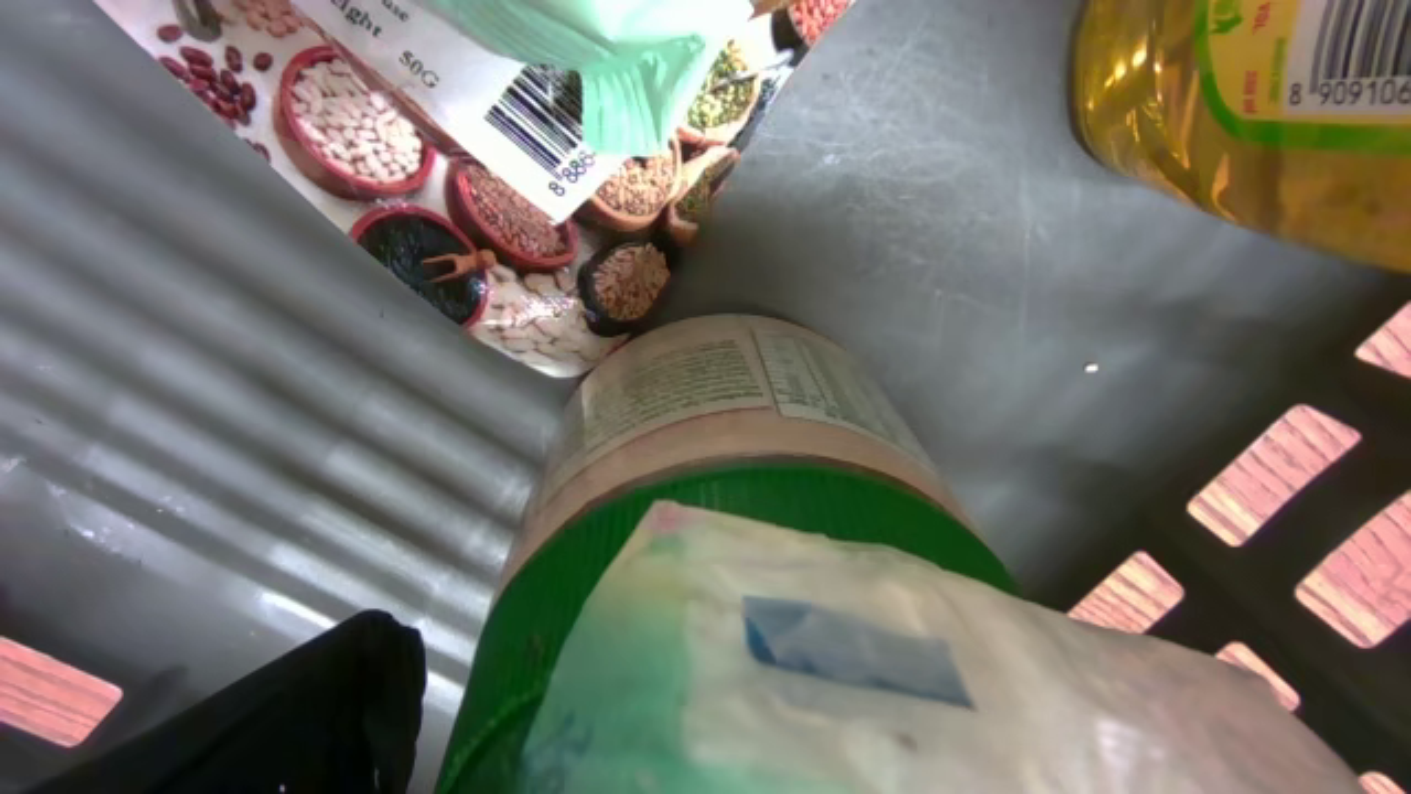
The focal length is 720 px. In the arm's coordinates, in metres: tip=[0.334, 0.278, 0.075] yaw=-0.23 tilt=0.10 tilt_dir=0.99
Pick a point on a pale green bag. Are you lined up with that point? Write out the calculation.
Pale green bag: at (640, 45)
Going straight down, the gripper lands at: (694, 471)
Offset right in the image: about -0.007 m
Offset up in the image: about 0.073 m
Image right, in the arm's axes = (cos(yaw), sin(yaw)) = (cos(-0.23), sin(-0.23)) = (0.974, -0.228)
Image up, in the arm's axes = (-sin(yaw), cos(yaw)) = (0.228, 0.974)
Move = offset right * image right + offset up * image up = -0.007 * (0.974, -0.228) + 0.073 * (0.228, 0.974) = (0.010, 0.073) m
Goal = tip + move = (0.334, 0.278) + (0.010, 0.073) = (0.344, 0.351) m
Distance to move = sqrt(0.010^2 + 0.073^2) = 0.074 m
Lined up (within 0.02 m)? 0.074 >= 0.02, so no
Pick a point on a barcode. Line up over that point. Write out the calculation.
Barcode: at (536, 113)
Going straight down, the gripper lands at: (694, 471)
Offset right in the image: about -0.022 m
Offset up in the image: about 0.067 m
Image right, in the arm's axes = (cos(yaw), sin(yaw)) = (cos(-0.23), sin(-0.23)) = (0.974, -0.228)
Image up, in the arm's axes = (-sin(yaw), cos(yaw)) = (0.228, 0.974)
Move = offset right * image right + offset up * image up = -0.022 * (0.974, -0.228) + 0.067 * (0.228, 0.974) = (-0.006, 0.070) m
Goal = tip + move = (0.334, 0.278) + (-0.006, 0.070) = (0.328, 0.348) m
Distance to move = sqrt((-0.006)^2 + 0.070^2) = 0.070 m
Lined up before the move (within 0.02 m)? 0.070 >= 0.02, so no
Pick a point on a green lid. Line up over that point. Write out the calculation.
Green lid: at (816, 497)
Going straight down, the gripper lands at: (694, 471)
Offset right in the image: about 0.012 m
Offset up in the image: about 0.027 m, ignoring height (the point only appears below the landing spot because of the viewpoint)
Image right, in the arm's axes = (cos(yaw), sin(yaw)) = (cos(-0.23), sin(-0.23)) = (0.974, -0.228)
Image up, in the arm's axes = (-sin(yaw), cos(yaw)) = (0.228, 0.974)
Move = offset right * image right + offset up * image up = 0.012 * (0.974, -0.228) + 0.027 * (0.228, 0.974) = (0.018, 0.024) m
Goal = tip + move = (0.334, 0.278) + (0.018, 0.024) = (0.352, 0.302) m
Distance to move = sqrt(0.018^2 + 0.024^2) = 0.030 m
Lined up before the move (within 0.02 m)? 0.030 >= 0.02, so no
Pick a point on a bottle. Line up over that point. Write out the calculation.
Bottle: at (1242, 95)
Going straight down, the gripper lands at: (694, 471)
Offset right in the image: about 0.065 m
Offset up in the image: about 0.070 m
Image right, in the arm's axes = (cos(yaw), sin(yaw)) = (cos(-0.23), sin(-0.23)) = (0.974, -0.228)
Image up, in the arm's axes = (-sin(yaw), cos(yaw)) = (0.228, 0.974)
Move = offset right * image right + offset up * image up = 0.065 * (0.974, -0.228) + 0.070 * (0.228, 0.974) = (0.079, 0.053) m
Goal = tip + move = (0.334, 0.278) + (0.079, 0.053) = (0.413, 0.331) m
Distance to move = sqrt(0.079^2 + 0.053^2) = 0.095 m
Lined up before the move (within 0.02 m)? 0.095 >= 0.02, so no
